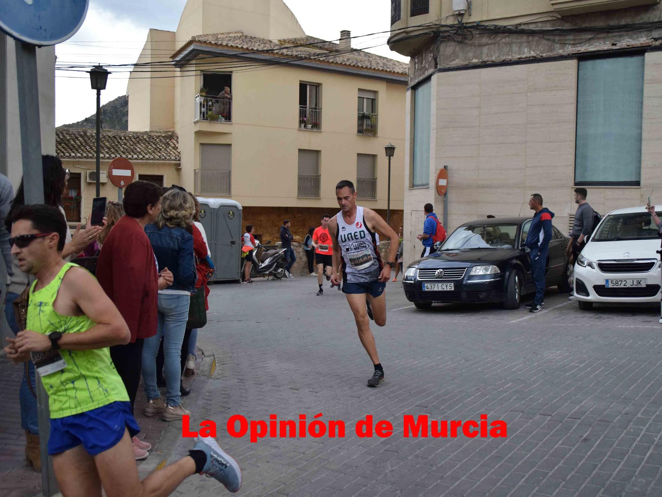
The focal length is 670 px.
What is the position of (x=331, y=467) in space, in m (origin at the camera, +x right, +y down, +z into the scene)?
(0.00, 1.46, 4.49)

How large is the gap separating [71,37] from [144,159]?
30943 mm

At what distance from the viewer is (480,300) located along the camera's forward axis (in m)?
11.4

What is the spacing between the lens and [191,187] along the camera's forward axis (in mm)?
33210

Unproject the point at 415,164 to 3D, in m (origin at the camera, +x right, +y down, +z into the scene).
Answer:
(2.74, -2.73, 21.84)

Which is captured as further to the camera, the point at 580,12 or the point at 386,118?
the point at 386,118

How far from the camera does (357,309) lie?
6.73 meters

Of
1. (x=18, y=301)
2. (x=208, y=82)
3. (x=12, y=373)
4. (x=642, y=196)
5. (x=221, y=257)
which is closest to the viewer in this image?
(x=18, y=301)

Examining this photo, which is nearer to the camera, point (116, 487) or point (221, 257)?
point (116, 487)

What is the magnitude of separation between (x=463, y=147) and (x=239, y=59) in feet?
56.4

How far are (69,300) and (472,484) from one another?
261 cm

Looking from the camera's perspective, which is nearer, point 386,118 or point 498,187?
point 498,187

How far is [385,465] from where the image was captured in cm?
447

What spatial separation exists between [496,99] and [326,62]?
1793 cm

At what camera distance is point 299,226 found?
3598 centimetres

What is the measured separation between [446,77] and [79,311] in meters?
17.7

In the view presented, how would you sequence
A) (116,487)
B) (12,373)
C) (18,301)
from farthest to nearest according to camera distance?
(12,373) → (18,301) → (116,487)

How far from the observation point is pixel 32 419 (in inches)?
167

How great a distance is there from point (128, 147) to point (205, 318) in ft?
96.3

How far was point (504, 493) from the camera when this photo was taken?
3.92m

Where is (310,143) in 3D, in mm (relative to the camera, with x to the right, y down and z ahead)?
(-1058, -5511, 35310)

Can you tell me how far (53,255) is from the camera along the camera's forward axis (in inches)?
115

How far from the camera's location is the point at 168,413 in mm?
5595
